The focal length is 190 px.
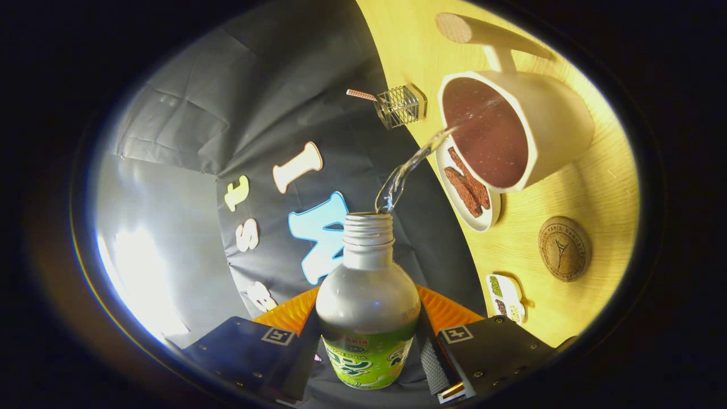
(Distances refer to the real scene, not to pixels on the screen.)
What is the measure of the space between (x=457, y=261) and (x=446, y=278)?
0.243ft

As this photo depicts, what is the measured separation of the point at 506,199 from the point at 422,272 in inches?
17.34

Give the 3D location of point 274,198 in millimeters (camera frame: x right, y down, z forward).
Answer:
(-440, -71, 788)

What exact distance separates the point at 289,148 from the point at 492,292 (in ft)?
3.151

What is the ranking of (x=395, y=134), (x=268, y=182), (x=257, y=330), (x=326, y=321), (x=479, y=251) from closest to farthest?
(x=257, y=330) → (x=326, y=321) → (x=479, y=251) → (x=395, y=134) → (x=268, y=182)

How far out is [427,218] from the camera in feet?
1.845

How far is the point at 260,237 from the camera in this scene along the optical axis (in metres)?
0.805

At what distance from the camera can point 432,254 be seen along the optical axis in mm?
548

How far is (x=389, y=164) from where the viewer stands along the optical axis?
615 mm

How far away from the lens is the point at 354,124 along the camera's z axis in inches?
26.84

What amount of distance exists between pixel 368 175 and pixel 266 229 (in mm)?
563

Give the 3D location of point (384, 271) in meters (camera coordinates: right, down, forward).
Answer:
(0.008, 0.038, 0.099)

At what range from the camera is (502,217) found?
0.669 ft

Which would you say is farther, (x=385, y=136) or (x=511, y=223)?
(x=385, y=136)

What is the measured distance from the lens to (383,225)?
0.099 m

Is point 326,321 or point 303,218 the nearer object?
point 326,321

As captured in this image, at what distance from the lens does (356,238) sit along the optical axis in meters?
0.098
